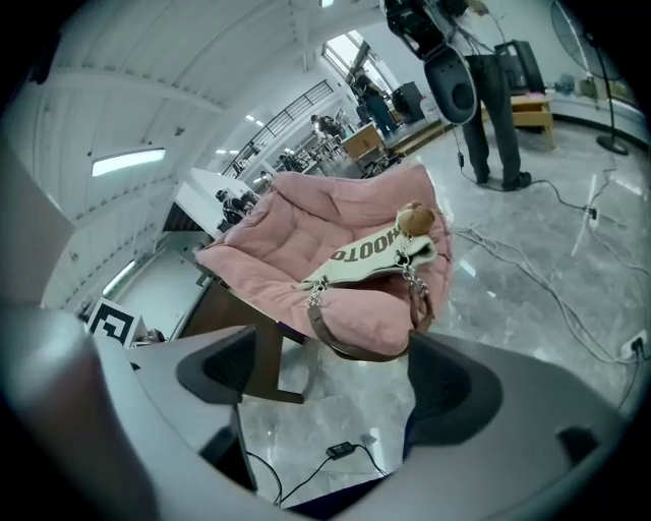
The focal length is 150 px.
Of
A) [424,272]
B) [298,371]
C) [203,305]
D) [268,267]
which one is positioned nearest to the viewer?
[424,272]

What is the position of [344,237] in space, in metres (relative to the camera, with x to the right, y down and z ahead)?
(0.078, -0.091, 0.681)

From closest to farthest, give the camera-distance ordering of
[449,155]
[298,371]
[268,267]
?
[268,267] → [298,371] → [449,155]

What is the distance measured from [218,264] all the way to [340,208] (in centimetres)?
53.9

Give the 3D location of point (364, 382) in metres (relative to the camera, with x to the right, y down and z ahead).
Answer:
(0.182, 0.598, 0.609)

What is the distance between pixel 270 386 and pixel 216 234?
3904 millimetres

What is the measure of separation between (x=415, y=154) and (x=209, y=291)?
117.67 inches

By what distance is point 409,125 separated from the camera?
2.491 metres

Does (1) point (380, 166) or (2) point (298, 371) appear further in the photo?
(1) point (380, 166)

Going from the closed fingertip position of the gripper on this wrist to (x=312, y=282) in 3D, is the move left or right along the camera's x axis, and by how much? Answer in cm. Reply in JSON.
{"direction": "left", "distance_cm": 3.0}

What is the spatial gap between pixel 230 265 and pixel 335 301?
38.9cm

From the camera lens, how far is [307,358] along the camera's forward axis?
0.900m

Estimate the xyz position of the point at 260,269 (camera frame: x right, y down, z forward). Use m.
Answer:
(-0.218, 0.038, 0.485)

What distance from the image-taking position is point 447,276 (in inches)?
13.61

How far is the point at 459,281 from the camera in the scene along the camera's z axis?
62.5 centimetres

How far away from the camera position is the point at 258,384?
58.2 centimetres

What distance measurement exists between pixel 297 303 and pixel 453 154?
2.349 meters

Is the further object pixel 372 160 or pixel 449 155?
pixel 372 160

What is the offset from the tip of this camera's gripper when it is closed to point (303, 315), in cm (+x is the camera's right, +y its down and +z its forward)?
(-4.1, 6.7, 19.7)

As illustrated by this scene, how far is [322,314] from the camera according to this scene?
0.878 feet

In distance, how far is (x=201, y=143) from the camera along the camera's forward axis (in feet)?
6.813

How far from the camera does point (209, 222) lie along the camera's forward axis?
3197 mm

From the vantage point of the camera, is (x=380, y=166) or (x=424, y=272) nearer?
(x=424, y=272)

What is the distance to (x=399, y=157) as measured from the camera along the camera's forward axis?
213.6cm

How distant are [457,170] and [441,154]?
2.133ft

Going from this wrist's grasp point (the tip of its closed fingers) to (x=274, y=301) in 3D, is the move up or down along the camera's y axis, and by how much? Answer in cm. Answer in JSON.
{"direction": "down", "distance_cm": 5.7}

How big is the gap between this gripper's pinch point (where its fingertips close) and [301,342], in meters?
1.063
